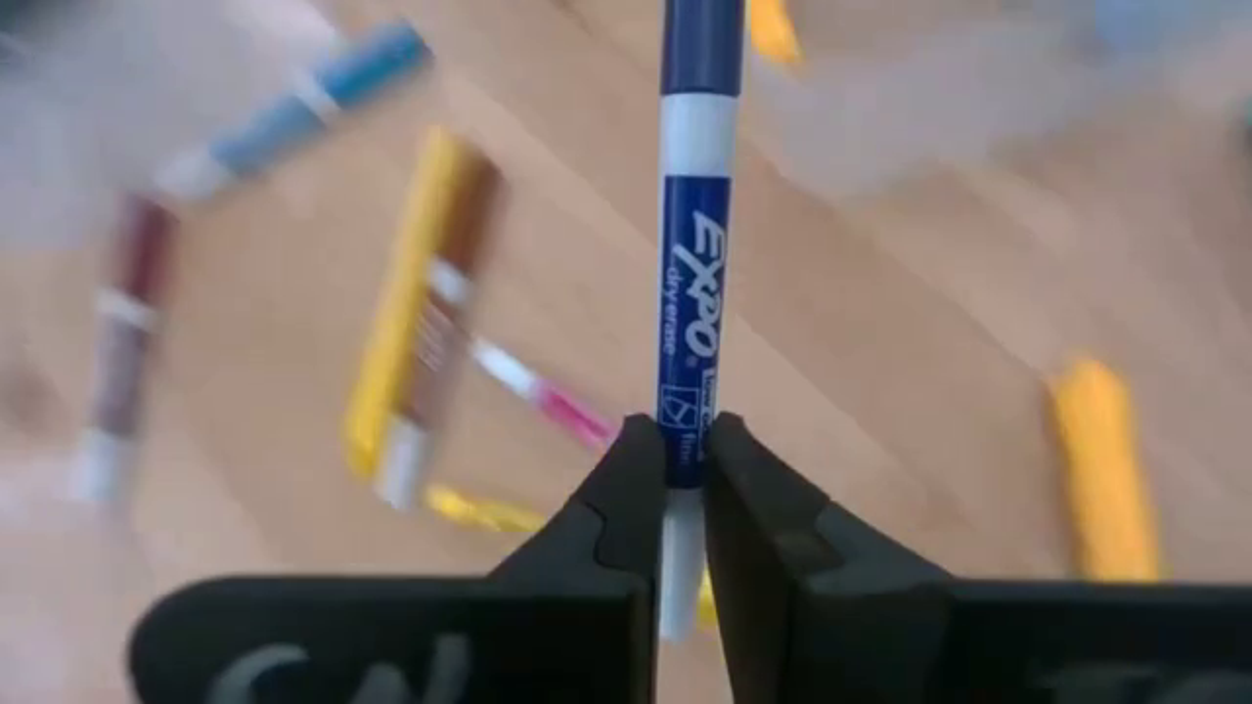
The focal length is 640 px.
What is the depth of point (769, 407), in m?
0.211
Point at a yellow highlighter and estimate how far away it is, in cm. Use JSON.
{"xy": [1110, 499], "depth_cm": 16.9}
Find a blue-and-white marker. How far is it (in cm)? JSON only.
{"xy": [689, 188], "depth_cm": 9.0}
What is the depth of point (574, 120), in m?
0.251
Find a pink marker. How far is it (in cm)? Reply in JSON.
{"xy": [562, 409], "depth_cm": 22.6}
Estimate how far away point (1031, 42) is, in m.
0.210
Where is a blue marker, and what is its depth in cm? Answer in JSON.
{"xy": [341, 85], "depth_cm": 27.7}
